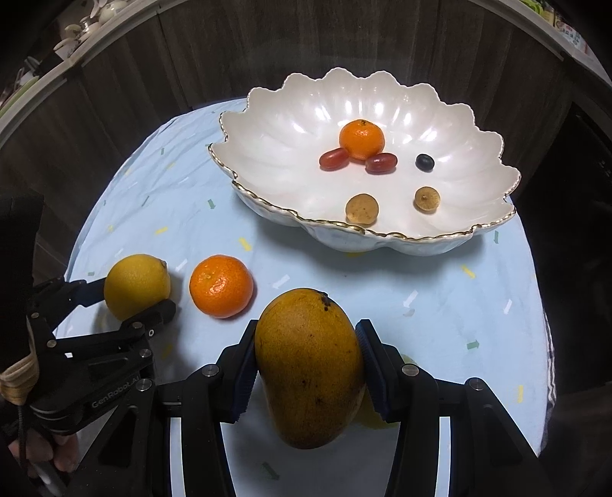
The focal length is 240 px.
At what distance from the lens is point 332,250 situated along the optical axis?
0.185 metres

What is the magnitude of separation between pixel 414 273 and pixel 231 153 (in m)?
0.179

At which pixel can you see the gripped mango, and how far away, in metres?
(310, 367), 0.084 metres

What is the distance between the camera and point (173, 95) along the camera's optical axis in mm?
423

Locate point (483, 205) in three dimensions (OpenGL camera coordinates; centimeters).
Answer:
(14.3, 4.7, -15.1)

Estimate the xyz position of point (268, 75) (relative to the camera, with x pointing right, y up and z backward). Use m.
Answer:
(-0.090, 0.418, -0.396)

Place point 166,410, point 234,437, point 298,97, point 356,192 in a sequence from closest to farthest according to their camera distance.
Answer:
point 166,410 → point 234,437 → point 356,192 → point 298,97

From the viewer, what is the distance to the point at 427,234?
0.168m

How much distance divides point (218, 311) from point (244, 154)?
0.141 metres

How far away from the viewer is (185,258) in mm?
190

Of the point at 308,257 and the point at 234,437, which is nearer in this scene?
the point at 234,437

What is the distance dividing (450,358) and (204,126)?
1.371 ft

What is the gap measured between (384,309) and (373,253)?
0.149 feet

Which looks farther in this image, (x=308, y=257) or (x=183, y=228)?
(x=183, y=228)

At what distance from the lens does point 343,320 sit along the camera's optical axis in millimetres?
97

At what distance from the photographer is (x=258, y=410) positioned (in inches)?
5.15

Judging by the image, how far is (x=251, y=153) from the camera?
20.6 cm

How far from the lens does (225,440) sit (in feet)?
0.392
